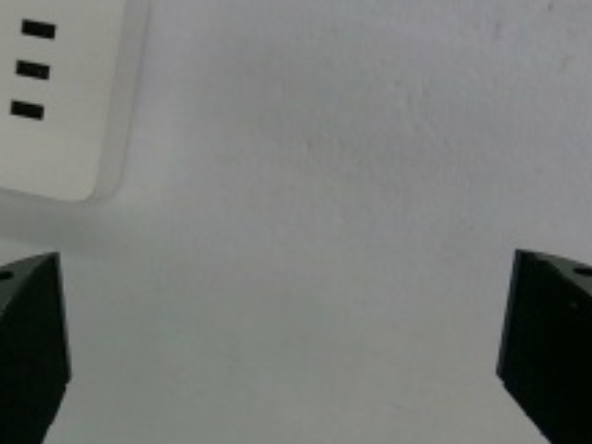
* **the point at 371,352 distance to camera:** 24.1 cm
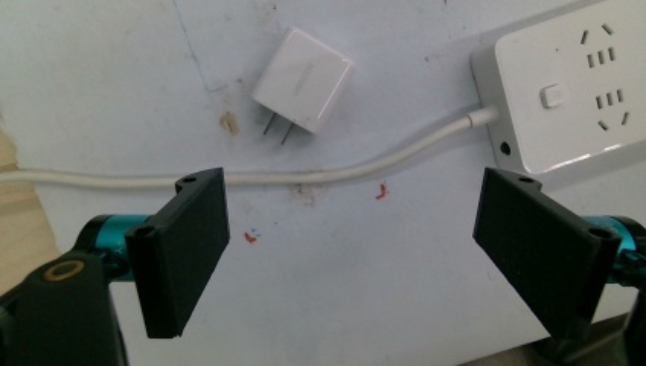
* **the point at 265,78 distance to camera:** 19.2 cm
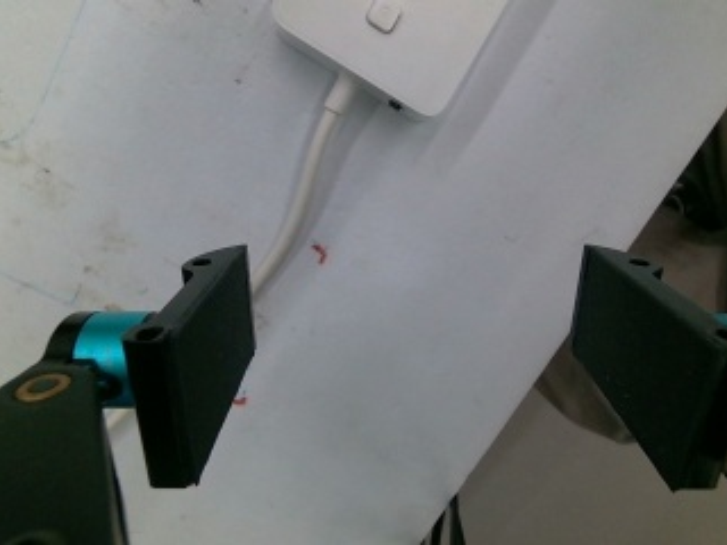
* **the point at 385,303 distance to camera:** 26.8 cm
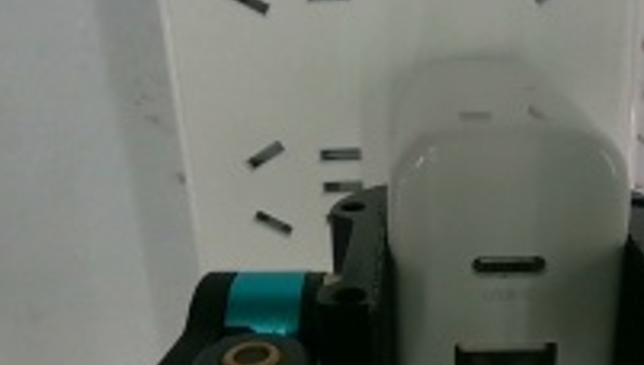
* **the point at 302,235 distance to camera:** 13.8 cm
